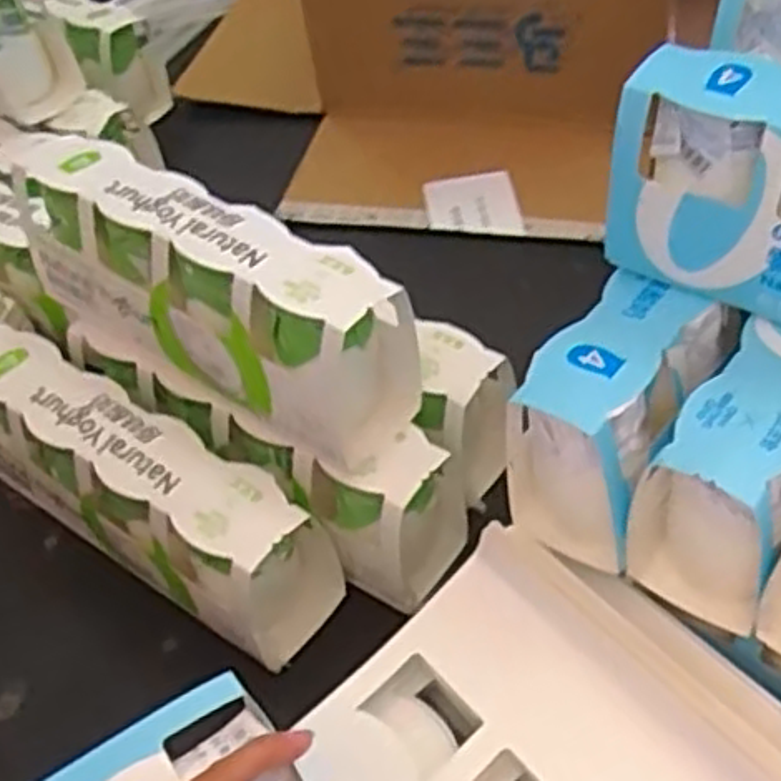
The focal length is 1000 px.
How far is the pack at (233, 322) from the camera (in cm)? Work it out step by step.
Edges: (0, 160), (420, 400)
Physical size ≈ 28.6 cm
Apparent size = sqrt((420 - 0)^2 + (400 - 160)^2) = 484 px
Depth = focal length * physical size / apparent size = 1000 * 28.6 / 484 = 59.1 cm
